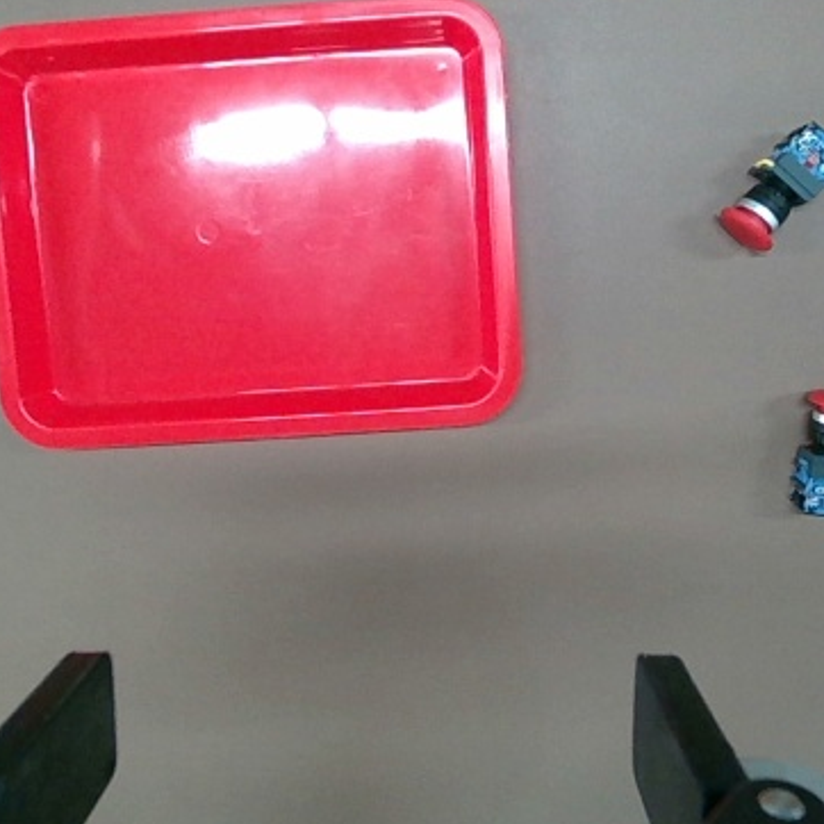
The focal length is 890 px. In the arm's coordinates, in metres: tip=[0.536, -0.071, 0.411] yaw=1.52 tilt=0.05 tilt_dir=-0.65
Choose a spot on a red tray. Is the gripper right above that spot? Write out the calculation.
Red tray: at (246, 210)
Where the gripper would land: (434, 355)
Gap right in the picture ≈ -0.119 m
Gap up in the picture ≈ 0.096 m
Picture right, in the arm's axes = (cos(yaw), sin(yaw)) = (cos(1.52), sin(1.52)) = (0.051, 0.999)
Picture up, in the arm's axes = (-sin(yaw), cos(yaw)) = (-0.999, 0.051)
Move = gap right * picture right + gap up * picture up = -0.119 * (0.051, 0.999) + 0.096 * (-0.999, 0.051) = (-0.102, -0.114) m
Goal = tip + move = (0.536, -0.071) + (-0.102, -0.114) = (0.434, -0.185) m
Length of the move = sqrt((-0.102)^2 + (-0.114)^2) = 0.153 m
Lined up (within 0.02 m)? 0.153 >= 0.02, so no
